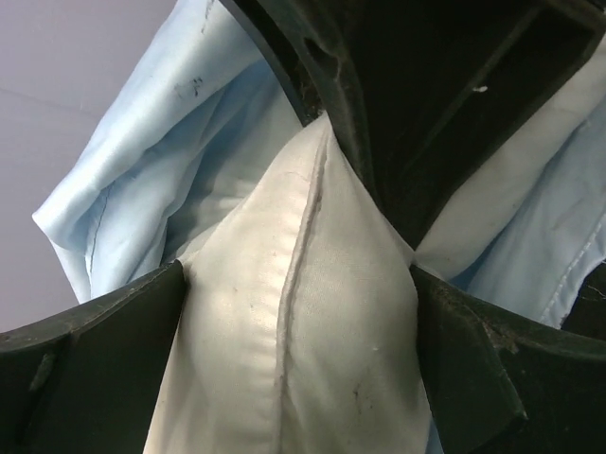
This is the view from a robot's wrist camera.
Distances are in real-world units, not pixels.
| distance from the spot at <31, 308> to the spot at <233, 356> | 0.655 m |
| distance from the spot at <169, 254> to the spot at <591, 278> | 0.422 m |
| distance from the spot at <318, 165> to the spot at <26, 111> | 0.585 m |
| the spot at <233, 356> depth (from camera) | 0.105 m |
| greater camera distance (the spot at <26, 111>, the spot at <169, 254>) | The spot at <26, 111> |
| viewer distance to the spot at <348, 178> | 0.106 m |
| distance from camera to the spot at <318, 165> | 0.101 m |
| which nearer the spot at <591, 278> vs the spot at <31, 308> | The spot at <591, 278> |
